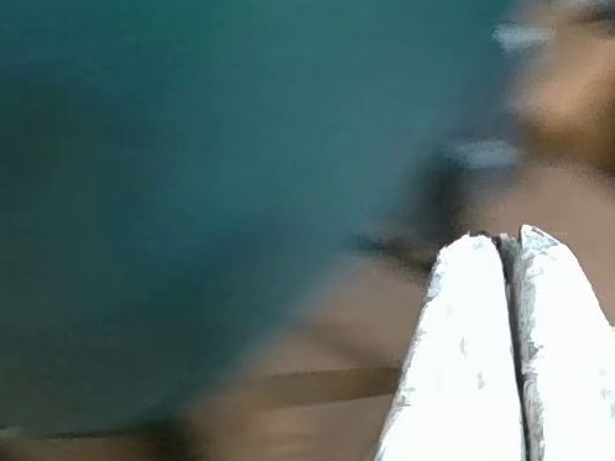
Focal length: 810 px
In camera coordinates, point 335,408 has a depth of 95 centimetres.
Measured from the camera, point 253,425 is 94 centimetres away.
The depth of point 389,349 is 99 centimetres.
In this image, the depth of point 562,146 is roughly 105 centimetres.
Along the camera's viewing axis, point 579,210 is 107 centimetres out.
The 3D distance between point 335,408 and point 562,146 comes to 45 centimetres.
